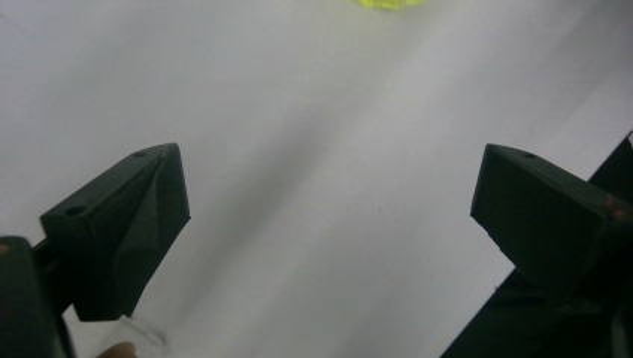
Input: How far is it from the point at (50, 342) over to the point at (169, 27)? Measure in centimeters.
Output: 13.8 centimeters
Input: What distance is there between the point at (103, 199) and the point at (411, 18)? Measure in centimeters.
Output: 16.4 centimeters
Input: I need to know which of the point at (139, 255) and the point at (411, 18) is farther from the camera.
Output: The point at (411, 18)
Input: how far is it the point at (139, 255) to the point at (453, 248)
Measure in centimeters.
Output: 17.6 centimeters
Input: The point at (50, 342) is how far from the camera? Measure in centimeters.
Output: 4.4 centimeters
